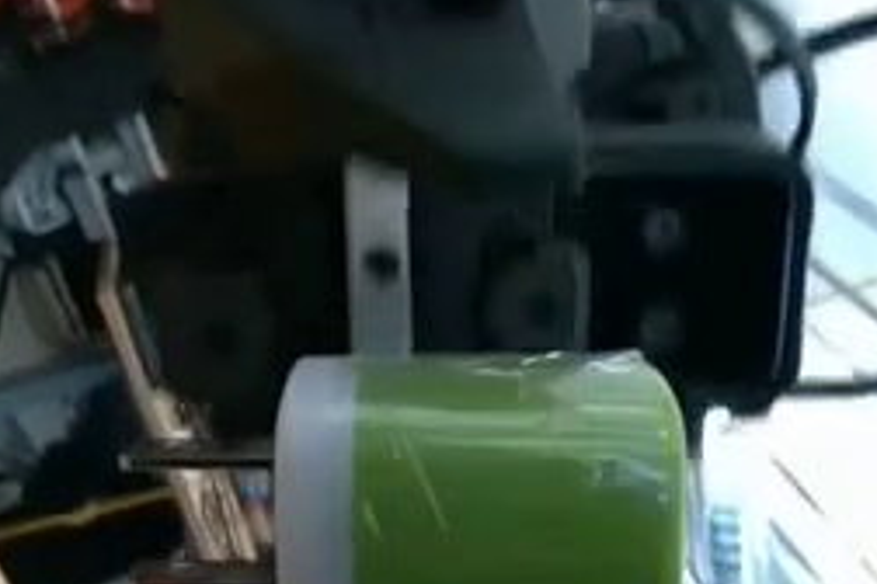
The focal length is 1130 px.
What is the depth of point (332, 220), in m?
0.18
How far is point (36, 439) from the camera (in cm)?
267.4
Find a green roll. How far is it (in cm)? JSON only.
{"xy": [478, 474], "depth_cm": 9.6}
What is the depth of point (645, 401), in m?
0.10
